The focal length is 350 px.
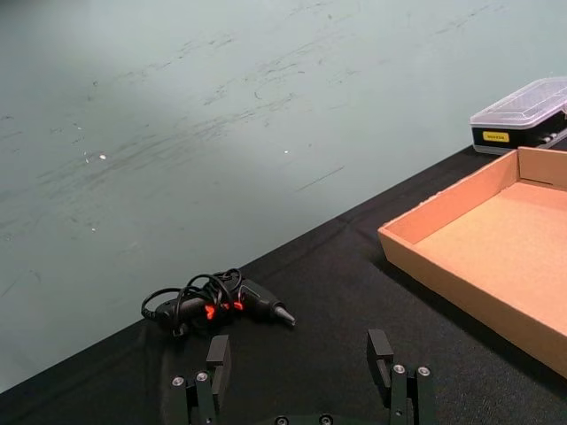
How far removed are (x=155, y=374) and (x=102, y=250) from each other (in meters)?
0.415

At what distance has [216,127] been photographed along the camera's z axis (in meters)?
0.672

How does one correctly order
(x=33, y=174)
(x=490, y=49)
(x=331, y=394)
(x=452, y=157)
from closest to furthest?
(x=331, y=394), (x=452, y=157), (x=33, y=174), (x=490, y=49)

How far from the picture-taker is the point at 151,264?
715 mm

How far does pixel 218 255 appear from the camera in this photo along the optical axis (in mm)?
753

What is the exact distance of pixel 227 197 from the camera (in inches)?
28.31

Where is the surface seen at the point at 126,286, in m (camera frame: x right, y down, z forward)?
(-0.325, 0.162, 0.712)

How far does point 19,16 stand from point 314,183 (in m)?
0.584

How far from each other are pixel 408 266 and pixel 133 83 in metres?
0.547

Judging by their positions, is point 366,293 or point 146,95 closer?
point 366,293

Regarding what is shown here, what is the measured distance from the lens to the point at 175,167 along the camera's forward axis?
671 mm

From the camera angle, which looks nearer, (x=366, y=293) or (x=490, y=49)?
(x=366, y=293)

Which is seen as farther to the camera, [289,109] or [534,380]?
[289,109]

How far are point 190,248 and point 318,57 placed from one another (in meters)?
0.468

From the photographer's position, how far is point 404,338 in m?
0.276

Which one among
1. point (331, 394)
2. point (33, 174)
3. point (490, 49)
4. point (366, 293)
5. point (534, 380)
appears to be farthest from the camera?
point (490, 49)

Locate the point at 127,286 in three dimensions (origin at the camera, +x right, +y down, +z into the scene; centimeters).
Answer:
(-32.4, 16.3, 71.3)

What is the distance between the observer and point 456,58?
30.75 inches

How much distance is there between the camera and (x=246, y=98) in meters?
0.673

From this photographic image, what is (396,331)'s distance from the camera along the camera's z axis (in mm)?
285

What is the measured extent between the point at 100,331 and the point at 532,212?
2.565 ft

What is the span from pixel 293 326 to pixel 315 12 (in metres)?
0.590

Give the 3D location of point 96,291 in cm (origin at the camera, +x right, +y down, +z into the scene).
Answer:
(-37.9, 17.0, 69.6)
